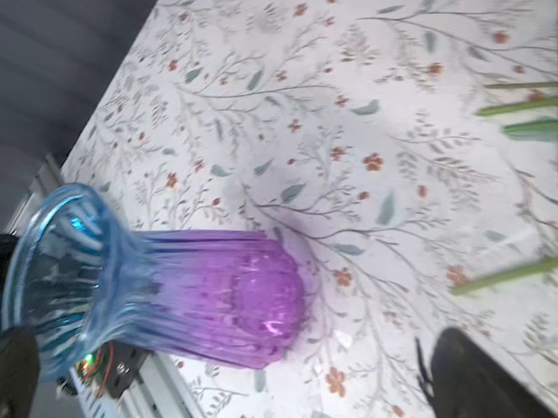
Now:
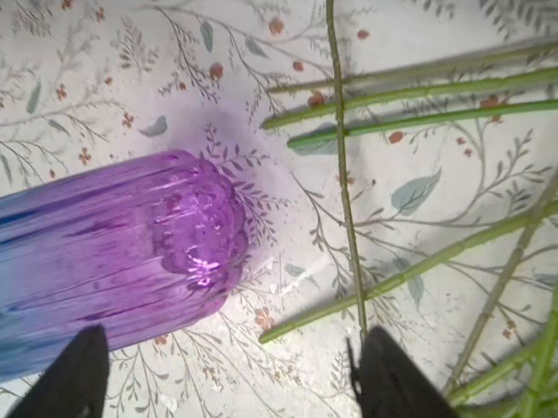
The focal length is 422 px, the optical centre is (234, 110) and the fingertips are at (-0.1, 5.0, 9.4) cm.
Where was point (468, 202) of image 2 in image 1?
out of view
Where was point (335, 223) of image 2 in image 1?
[545, 199]
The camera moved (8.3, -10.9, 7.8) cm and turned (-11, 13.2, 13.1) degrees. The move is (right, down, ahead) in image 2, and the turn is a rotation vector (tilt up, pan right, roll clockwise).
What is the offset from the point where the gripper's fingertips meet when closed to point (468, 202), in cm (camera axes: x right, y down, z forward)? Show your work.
Match in image 1: out of view, so can't triangulate
Depth by eye ~ 22.6 cm
Right of the camera ~ 12.6 cm
Down from the camera ~ 4.6 cm
Offset = (right, down, depth) - fingertips = (12.6, 4.6, 22.6) - (-0.1, 5.0, 9.4) = (12.7, -0.4, 13.2) cm
Would the fingertips close on that exact spot? no
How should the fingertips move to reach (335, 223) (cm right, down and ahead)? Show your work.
Match in image 1: (545, 199)
Lens distortion: small
Without the rotation = (545, 199) rotated by (11, -13.2, -13.1) degrees = (415, 58)
Shift in y = 58 - 223 = -165 px
Pixels from centre = 58 - 110 = -52 px
Depth = (focal length * move down - pixels from centre * move ahead) / shift = (422 * (-10.9) - (-52) * 7.8) / (-165) = (-4599.8 - (-405.6)) / (-165) = -4194.2 / (-165) = 25.4 cm
Right of the camera ~ 6.1 cm
Down from the camera ~ 6.4 cm
Offset = (right, down, depth) - fingertips = (6.1, 6.4, 25.4) - (-0.1, 5.0, 9.4) = (6.2, 1.4, 16.0) cm
Would the fingertips close on that exact spot? no
